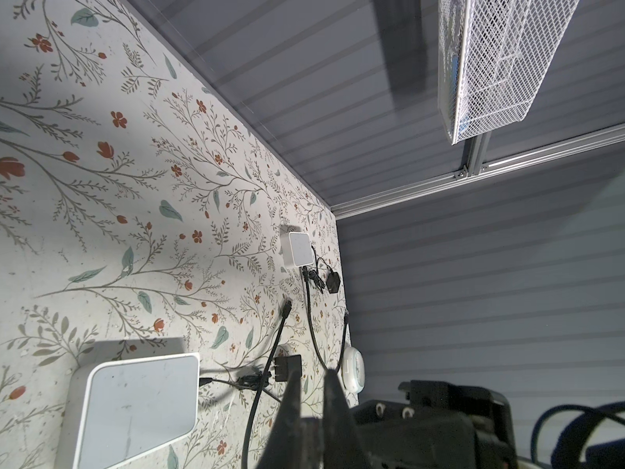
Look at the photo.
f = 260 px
> Has the spot at (507, 233) got more than 1000 mm of space between it and the camera?
nope
> Along the viewing direction, how far away is the spot at (433, 41)? (Unit: mm)
432 mm
> The spot at (397, 348) further away than the spot at (523, 110)?
yep
